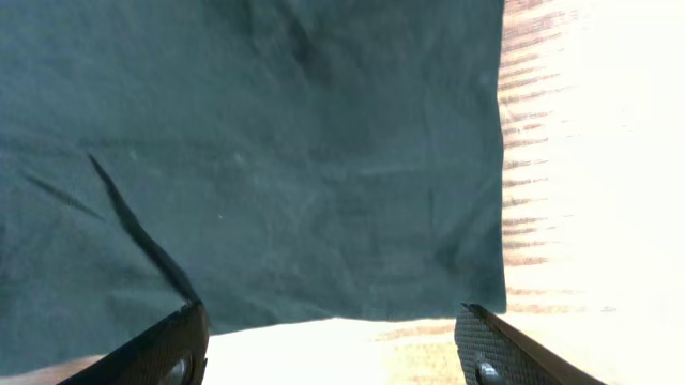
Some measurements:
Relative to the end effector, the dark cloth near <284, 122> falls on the left.
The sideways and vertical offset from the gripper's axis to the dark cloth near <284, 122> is 2.4 cm to the left and 3.6 cm up.
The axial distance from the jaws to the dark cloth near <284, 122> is 7.9 cm.
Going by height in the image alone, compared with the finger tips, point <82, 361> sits lower.
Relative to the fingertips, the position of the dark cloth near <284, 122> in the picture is higher.
